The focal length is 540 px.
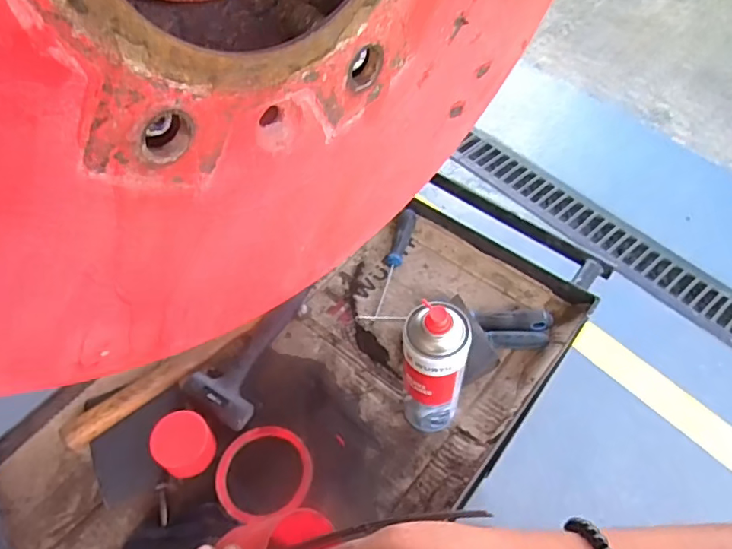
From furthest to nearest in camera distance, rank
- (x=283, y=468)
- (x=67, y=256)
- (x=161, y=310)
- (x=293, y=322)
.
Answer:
(x=293, y=322) > (x=283, y=468) > (x=161, y=310) > (x=67, y=256)

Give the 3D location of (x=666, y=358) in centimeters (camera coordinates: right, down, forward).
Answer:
(91.6, 25.6, 164.4)

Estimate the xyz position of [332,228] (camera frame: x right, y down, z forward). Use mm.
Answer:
(-14, -19, 222)

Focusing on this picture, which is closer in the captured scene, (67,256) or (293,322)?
(67,256)

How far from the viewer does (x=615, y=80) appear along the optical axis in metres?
2.225

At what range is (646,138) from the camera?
2.016 meters

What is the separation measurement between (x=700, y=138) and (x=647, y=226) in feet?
1.267

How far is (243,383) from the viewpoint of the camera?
697 millimetres

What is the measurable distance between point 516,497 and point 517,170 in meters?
1.130

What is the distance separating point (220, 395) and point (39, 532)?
0.246 m

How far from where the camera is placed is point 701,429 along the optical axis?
138.6cm

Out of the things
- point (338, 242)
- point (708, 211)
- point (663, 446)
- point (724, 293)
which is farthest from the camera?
point (708, 211)

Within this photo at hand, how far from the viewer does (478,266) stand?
0.778 meters

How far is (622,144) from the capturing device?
201.7cm

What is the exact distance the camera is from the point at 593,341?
152.4 centimetres

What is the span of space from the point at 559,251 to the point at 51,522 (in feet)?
2.410

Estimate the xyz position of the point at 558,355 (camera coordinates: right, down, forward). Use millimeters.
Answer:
(244, 103, 683)

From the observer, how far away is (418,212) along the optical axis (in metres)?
0.825

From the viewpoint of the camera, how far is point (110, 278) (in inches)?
6.21

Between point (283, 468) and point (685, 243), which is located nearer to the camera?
point (283, 468)

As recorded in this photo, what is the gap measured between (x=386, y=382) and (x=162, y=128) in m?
0.584

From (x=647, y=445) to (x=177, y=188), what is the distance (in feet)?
4.943

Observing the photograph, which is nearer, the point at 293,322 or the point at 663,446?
the point at 293,322
